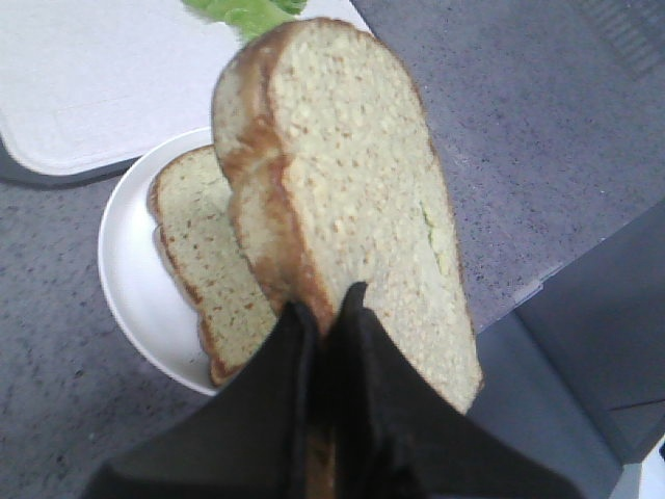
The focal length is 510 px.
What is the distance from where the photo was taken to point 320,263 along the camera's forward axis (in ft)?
0.382

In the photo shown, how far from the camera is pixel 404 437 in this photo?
0.068 m

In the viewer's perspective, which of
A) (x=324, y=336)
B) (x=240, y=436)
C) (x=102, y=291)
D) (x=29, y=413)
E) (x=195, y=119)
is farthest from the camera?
(x=195, y=119)

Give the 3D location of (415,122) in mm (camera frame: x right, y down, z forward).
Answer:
(28, -36, 178)

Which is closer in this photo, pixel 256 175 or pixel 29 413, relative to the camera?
pixel 256 175

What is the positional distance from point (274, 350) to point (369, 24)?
0.431 meters

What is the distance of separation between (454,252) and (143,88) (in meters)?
0.256

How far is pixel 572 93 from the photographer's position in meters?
0.536

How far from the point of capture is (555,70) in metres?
0.544

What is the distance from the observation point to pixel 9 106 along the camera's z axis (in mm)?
308

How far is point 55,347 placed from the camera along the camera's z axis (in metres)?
0.267

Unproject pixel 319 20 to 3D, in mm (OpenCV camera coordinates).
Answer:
(-4, -56, 139)

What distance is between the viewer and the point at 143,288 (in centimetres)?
29.1

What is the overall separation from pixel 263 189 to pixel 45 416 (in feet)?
0.695

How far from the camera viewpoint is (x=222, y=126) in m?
0.122

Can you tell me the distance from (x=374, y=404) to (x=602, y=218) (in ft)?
1.493

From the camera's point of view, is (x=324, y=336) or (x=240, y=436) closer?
(x=240, y=436)

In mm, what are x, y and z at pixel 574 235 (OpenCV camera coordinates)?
(207, 8, 441)

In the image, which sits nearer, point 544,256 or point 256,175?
point 256,175

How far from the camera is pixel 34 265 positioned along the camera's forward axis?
28.1 centimetres

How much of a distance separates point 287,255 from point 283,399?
0.041 m

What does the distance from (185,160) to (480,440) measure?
0.276 metres

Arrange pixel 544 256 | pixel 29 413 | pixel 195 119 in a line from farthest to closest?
1. pixel 544 256
2. pixel 195 119
3. pixel 29 413
